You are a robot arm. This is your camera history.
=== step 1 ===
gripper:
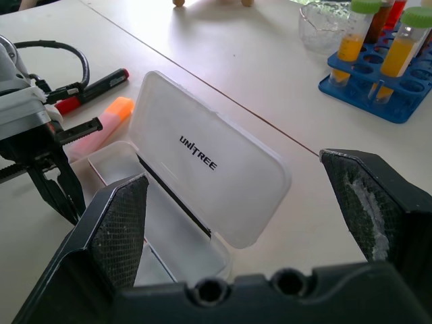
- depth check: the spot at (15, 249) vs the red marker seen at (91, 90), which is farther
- Looks like the red marker seen at (91, 90).
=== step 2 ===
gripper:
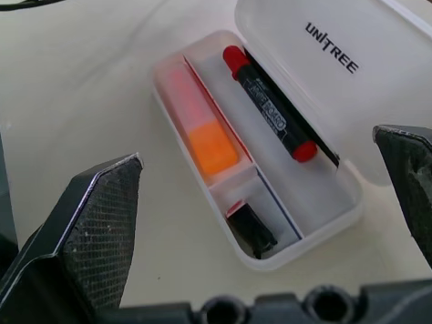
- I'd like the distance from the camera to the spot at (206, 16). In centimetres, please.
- The depth is 34.5 cm.
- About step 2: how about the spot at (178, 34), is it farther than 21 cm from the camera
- yes
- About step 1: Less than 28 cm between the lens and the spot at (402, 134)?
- no
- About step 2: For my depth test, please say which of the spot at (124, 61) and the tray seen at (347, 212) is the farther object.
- The farther one is the spot at (124, 61).
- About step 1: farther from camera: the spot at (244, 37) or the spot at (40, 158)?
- That's the spot at (244, 37).
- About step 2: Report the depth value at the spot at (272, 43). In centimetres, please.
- Somewhere near 27.5 cm.
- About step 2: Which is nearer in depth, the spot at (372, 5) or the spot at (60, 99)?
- Closer: the spot at (372, 5)
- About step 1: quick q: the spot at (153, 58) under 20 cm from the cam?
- no
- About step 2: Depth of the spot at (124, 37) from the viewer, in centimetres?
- 34.7 cm, roughly.
